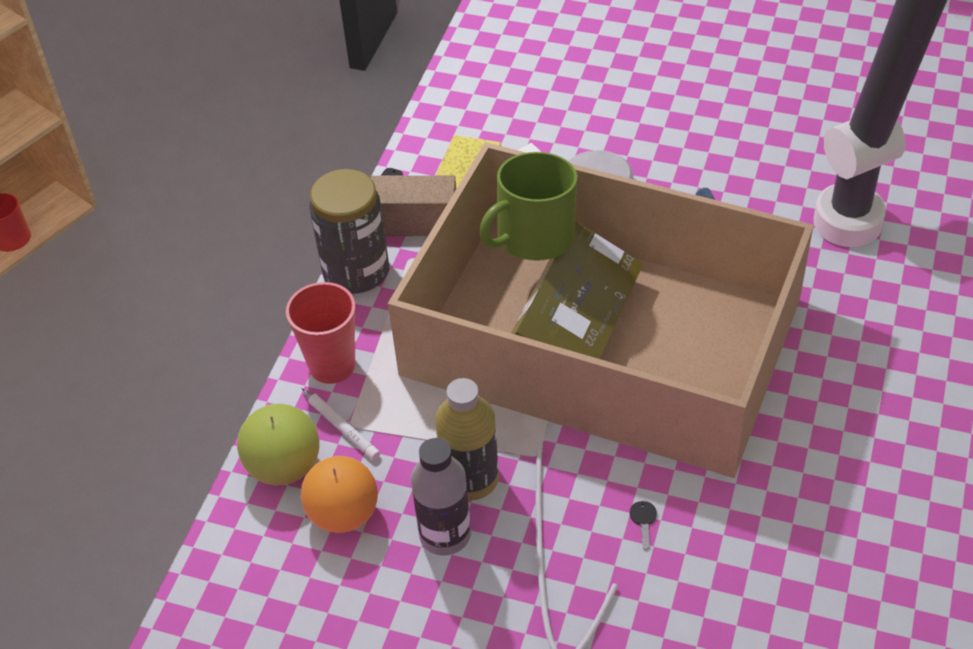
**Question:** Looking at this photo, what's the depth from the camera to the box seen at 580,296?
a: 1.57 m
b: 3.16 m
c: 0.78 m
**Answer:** a

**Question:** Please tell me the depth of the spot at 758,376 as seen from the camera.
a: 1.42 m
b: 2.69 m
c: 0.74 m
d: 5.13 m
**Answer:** a

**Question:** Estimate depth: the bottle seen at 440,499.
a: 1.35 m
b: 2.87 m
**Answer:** a

